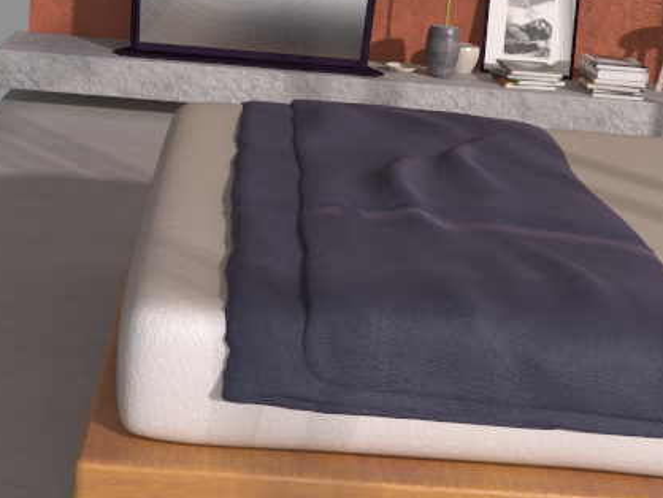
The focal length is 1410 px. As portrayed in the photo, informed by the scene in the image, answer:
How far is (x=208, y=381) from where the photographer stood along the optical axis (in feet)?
7.86

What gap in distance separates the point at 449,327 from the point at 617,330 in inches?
11.5

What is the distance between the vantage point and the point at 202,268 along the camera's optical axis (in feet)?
8.43

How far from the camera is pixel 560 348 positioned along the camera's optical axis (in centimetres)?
238

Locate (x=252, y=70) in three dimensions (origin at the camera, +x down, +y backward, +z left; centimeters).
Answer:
(-81, -636, 36)

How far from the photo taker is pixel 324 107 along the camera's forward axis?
12.7 ft

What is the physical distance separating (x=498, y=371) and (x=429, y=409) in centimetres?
14

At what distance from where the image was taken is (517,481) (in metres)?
2.45

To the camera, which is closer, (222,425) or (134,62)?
(222,425)

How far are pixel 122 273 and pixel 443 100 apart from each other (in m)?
2.58

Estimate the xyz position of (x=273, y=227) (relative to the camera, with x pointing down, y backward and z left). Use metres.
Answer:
(-0.04, -2.79, 0.11)

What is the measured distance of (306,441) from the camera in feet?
8.03

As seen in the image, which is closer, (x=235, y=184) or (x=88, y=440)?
(x=88, y=440)

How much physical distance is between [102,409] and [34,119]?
3.83 meters

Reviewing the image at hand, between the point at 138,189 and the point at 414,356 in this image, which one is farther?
the point at 138,189

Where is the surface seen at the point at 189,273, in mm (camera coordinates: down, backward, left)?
(44, -2538, 256)

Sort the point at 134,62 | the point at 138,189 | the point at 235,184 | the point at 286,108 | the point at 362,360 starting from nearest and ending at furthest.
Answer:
the point at 362,360 < the point at 235,184 < the point at 286,108 < the point at 138,189 < the point at 134,62

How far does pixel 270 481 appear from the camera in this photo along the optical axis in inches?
94.1

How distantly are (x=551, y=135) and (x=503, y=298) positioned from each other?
166 cm

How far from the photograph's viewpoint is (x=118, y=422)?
2515mm

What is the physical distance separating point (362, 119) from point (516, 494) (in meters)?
1.60

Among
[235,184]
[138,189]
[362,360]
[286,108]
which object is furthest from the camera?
[138,189]

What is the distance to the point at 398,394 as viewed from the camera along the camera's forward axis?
240 cm
